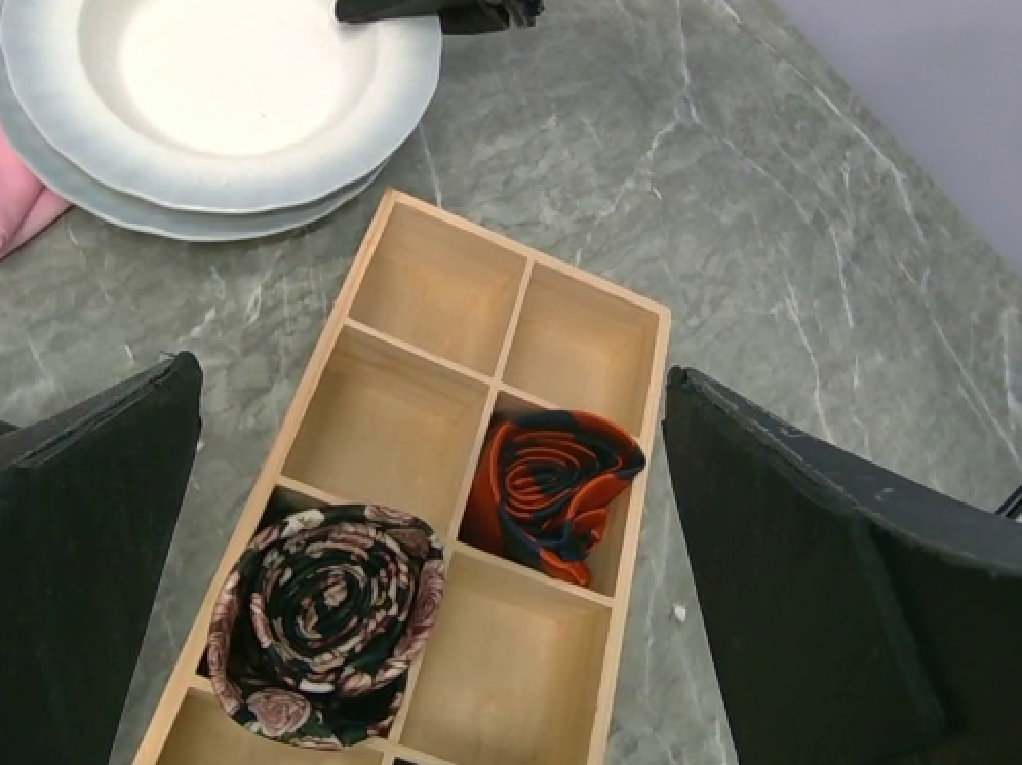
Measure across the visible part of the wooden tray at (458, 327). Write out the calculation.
True size ≈ 15.8 cm
Opposite edges: (259, 478), (620, 635)
Size in pixels = sqrt((620 - 259)^2 + (635 - 478)^2) = 394 px
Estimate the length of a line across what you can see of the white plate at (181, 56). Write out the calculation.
True size ≈ 21.2 cm
Opposite edges: (1, 38), (442, 38)
Size in pixels = 442 - 1 = 441 px
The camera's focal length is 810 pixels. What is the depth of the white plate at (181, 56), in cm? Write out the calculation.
Distance from the camera = focal length * true size / size in pixels = 810 * 21.2 / 441 = 38.9 cm
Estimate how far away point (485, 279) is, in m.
0.43
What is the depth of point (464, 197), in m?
0.48
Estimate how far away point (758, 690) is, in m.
0.10
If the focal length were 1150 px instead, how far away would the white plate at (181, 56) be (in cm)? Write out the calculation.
Distance from the camera = focal length * true size / size in pixels = 1150 * 21.2 / 441 = 55.3 cm
